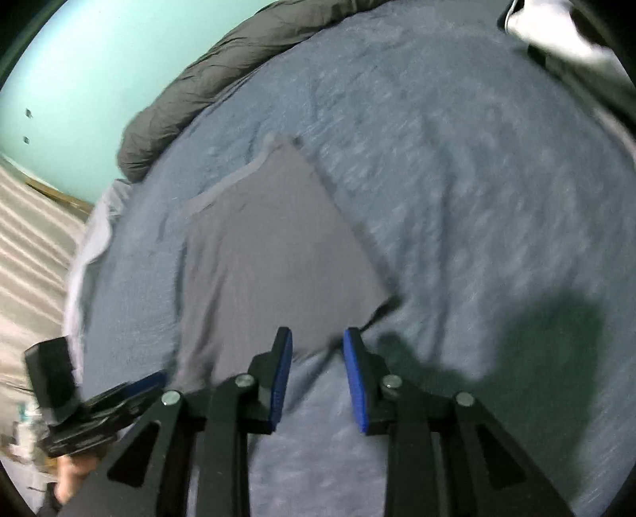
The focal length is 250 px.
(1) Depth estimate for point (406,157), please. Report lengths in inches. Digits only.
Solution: 6.6
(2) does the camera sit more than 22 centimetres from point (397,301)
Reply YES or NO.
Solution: NO
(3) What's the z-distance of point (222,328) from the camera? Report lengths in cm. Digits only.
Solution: 20.9
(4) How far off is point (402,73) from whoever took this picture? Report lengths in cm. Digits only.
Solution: 20.5
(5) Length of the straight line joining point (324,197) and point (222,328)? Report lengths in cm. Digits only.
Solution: 14.8
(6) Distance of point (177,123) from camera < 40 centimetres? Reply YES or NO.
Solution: NO
